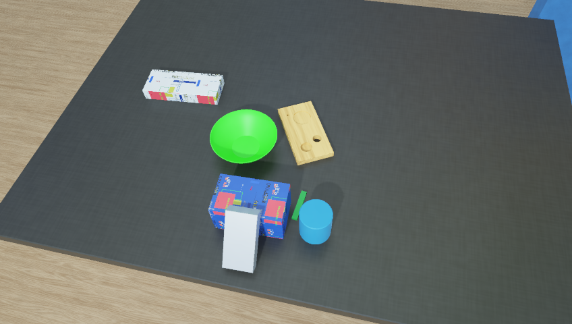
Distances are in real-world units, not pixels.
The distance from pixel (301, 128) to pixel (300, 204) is 177 mm.
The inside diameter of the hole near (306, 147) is 24 mm.
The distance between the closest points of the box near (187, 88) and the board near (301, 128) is 140 mm.
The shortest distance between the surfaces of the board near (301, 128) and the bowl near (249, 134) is 34 mm.
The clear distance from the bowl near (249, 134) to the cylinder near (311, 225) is 138 mm.
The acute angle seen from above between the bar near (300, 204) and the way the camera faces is 22°.
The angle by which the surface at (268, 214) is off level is 0°.
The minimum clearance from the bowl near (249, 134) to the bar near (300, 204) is 98 mm.
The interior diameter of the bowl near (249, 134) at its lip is 133 mm.
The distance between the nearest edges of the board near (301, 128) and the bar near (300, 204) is 63 mm.
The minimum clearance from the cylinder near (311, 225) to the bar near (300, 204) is 9 mm.
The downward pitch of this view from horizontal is 56°.
